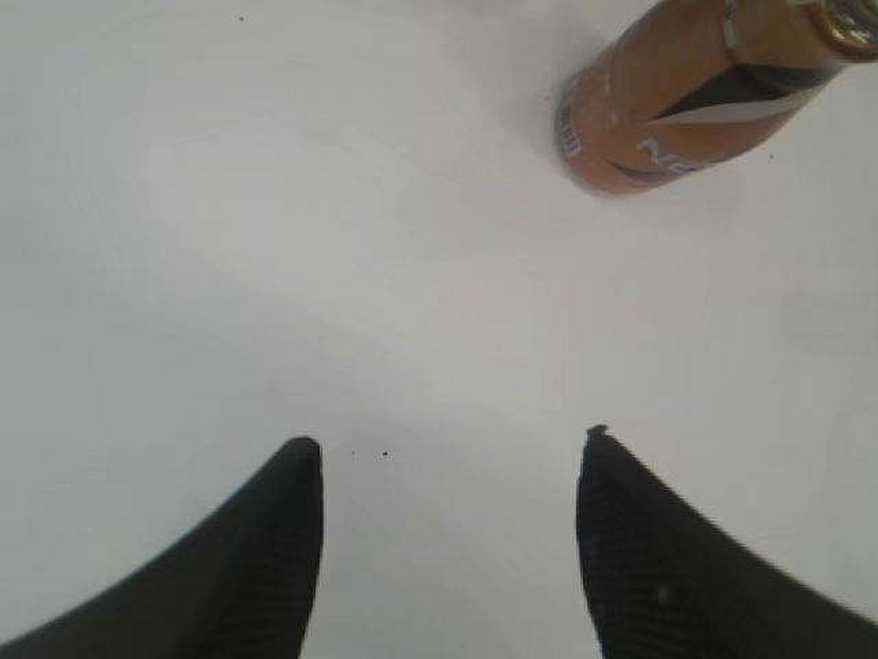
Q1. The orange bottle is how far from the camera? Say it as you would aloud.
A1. one hundred ninety-three millimetres

